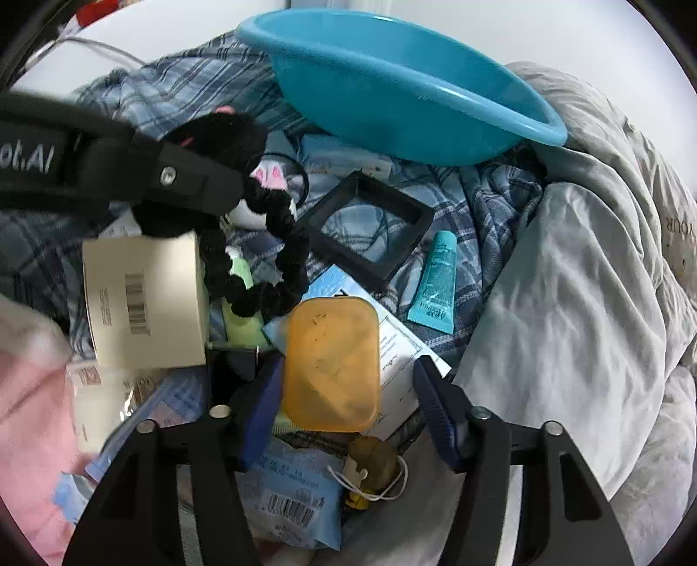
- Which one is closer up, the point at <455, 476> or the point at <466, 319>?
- The point at <455, 476>.
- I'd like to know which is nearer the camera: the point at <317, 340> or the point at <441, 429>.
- The point at <441, 429>.
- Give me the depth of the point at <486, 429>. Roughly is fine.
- Roughly 6 cm.
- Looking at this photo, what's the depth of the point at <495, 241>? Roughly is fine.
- Roughly 17 cm.
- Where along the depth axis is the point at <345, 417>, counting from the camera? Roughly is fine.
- Roughly 10 cm.
